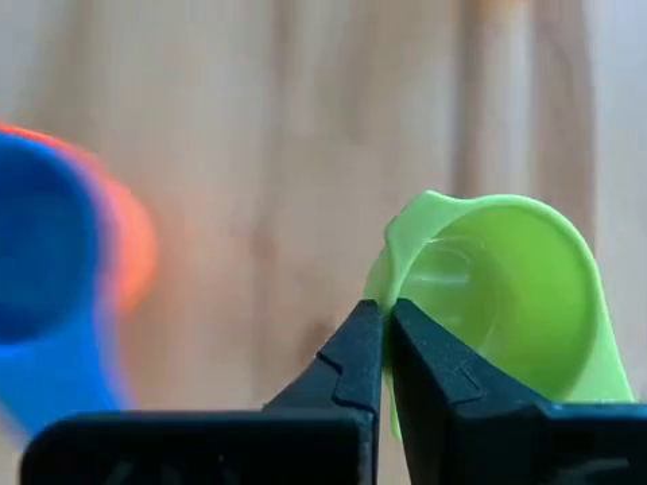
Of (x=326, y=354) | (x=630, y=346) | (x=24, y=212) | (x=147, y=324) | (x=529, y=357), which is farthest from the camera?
(x=630, y=346)

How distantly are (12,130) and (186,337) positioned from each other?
12.9cm

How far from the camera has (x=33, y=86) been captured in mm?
215

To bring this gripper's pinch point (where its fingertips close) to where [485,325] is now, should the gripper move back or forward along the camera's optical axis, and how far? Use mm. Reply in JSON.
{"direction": "forward", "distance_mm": 23}

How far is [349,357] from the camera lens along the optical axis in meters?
0.073

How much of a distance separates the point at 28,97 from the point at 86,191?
0.097m

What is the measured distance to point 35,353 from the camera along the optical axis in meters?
0.150

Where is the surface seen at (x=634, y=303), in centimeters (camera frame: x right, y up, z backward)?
(17.8, -3.5, -23.9)

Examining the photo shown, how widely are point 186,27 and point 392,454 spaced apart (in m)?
0.242

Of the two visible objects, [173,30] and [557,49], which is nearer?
[173,30]

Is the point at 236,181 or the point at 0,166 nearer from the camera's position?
the point at 0,166

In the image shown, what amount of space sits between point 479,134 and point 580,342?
5.85 inches

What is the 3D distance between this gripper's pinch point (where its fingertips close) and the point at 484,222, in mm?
40

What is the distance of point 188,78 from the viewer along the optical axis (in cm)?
22.3

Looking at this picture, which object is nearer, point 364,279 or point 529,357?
point 529,357

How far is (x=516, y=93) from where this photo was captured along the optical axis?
0.242 metres

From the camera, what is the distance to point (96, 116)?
0.217 meters

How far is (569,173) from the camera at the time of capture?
0.241 m

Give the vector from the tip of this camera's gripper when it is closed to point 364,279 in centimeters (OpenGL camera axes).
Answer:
(0.6, 0.0, -11.6)

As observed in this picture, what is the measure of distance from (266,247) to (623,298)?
7.96 inches

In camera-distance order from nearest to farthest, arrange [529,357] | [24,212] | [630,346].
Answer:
[529,357] < [24,212] < [630,346]

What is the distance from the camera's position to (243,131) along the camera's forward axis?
0.735ft

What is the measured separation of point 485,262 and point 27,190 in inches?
6.81

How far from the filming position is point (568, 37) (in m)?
0.248

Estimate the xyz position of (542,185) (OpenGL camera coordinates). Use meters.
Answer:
(0.123, 0.032, -0.239)

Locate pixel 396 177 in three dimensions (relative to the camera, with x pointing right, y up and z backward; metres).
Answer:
(0.039, 0.035, -0.231)

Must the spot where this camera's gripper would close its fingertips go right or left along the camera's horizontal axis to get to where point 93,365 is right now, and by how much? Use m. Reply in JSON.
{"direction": "left", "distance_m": 0.095}
